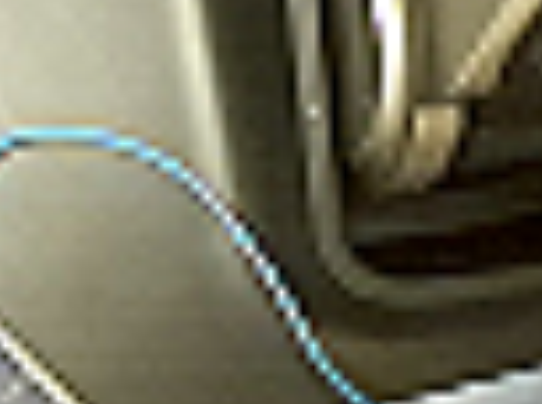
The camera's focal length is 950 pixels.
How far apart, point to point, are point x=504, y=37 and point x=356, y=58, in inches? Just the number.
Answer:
2.4
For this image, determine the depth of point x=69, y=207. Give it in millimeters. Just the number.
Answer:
365
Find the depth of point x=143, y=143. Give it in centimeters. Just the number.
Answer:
37.3
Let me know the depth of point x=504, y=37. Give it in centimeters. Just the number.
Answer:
29.0
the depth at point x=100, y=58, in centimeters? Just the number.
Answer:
36.9
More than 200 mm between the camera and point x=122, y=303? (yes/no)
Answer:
Yes
